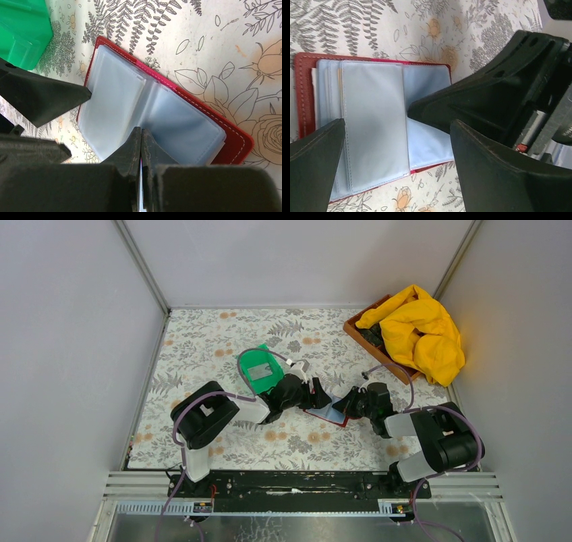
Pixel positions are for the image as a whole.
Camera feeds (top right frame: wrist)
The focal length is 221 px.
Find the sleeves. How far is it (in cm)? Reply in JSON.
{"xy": [372, 118], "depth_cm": 17.1}
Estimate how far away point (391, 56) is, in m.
0.198
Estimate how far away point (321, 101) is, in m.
0.152
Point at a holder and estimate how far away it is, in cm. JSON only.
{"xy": [303, 92], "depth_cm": 14.7}
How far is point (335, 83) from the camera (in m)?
0.156
